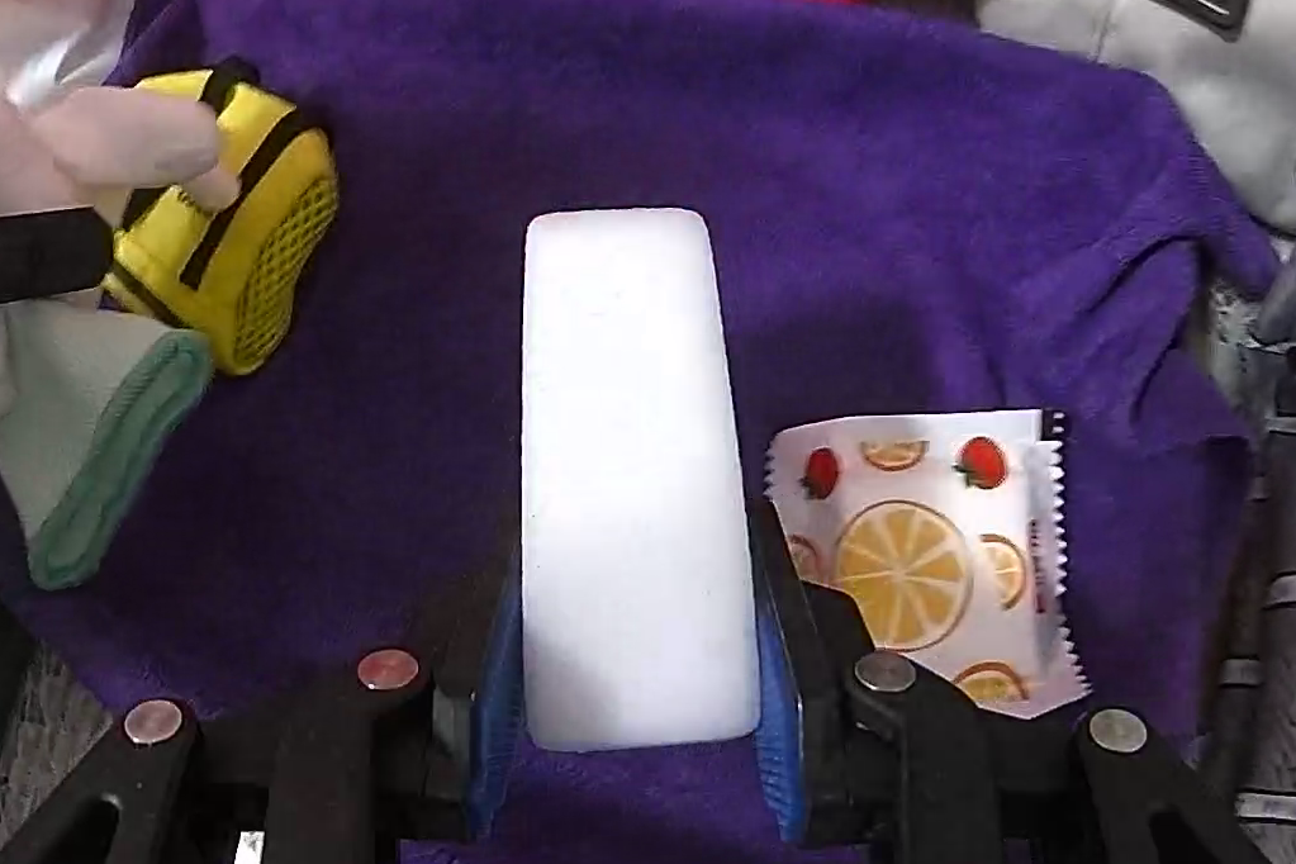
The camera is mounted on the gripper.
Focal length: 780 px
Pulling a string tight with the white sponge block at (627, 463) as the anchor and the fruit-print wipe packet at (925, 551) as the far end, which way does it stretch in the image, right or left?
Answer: Right
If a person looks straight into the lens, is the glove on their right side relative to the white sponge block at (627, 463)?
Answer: Yes
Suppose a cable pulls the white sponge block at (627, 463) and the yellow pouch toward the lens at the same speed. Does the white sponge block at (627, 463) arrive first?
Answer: Yes
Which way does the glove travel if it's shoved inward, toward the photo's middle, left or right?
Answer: Right
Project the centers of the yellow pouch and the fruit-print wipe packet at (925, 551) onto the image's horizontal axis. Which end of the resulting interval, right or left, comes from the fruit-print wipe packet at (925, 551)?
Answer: Right
